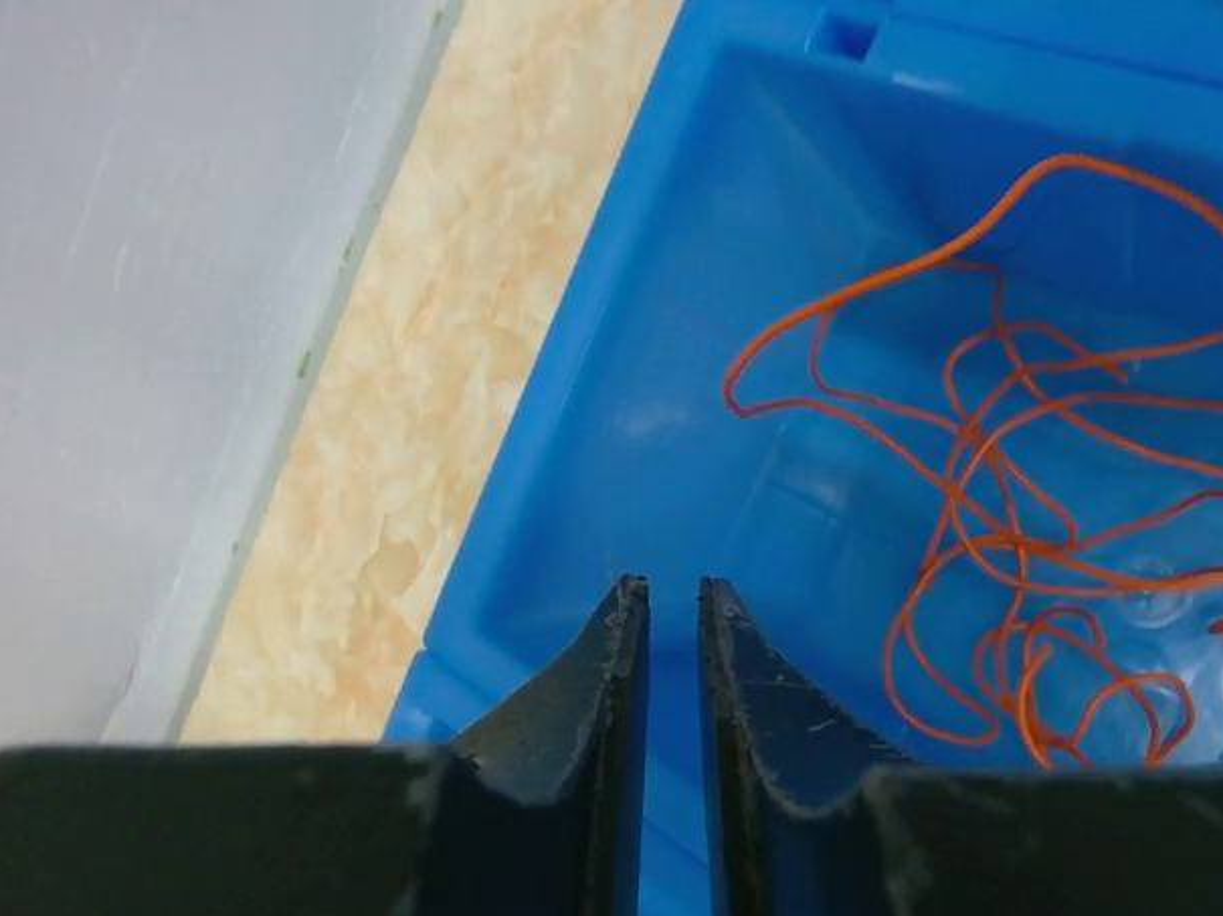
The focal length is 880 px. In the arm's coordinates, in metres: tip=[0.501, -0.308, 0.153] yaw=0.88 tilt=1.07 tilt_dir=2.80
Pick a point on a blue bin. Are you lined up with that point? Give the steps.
Blue bin: at (845, 120)
Where the gripper would land if lowered vertically: (895, 590)
Error right in the image: about 0.020 m, ignoring height (the point only appears left of the landing spot because of the viewpoint)
Error up in the image: about 0.097 m
Image right, in the arm's axes = (cos(yaw), sin(yaw)) = (cos(0.88), sin(0.88)) = (0.637, 0.771)
Image up, in the arm's axes = (-sin(yaw), cos(yaw)) = (-0.771, 0.637)
Move = error right * image right + error up * image up = 0.020 * (0.637, 0.771) + 0.097 * (-0.771, 0.637) = (-0.062, 0.077) m
Target = tip + move = (0.501, -0.308) + (-0.062, 0.077) = (0.439, -0.231) m
Distance to move = sqrt((-0.062)^2 + 0.077^2) = 0.099 m
Lined up (within 0.02 m)? 0.099 >= 0.02, so no
